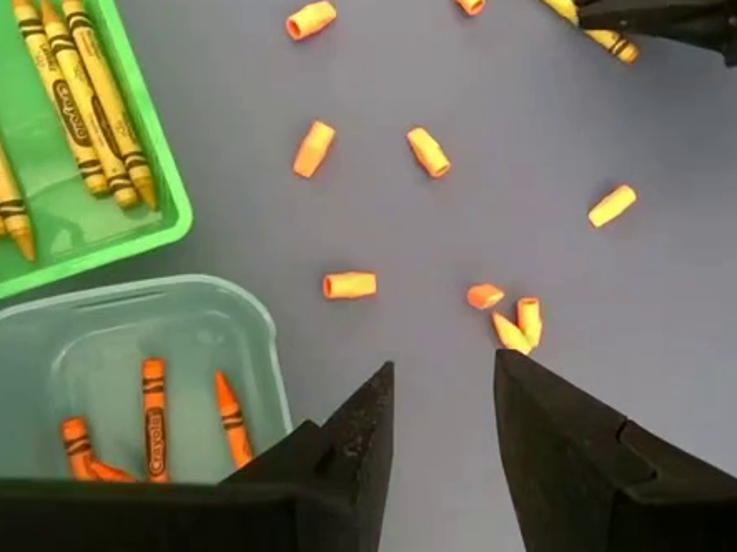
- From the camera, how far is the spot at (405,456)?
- 260 mm.
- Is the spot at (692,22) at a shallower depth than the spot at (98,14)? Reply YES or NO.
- NO.
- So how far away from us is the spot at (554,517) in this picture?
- 74 mm.
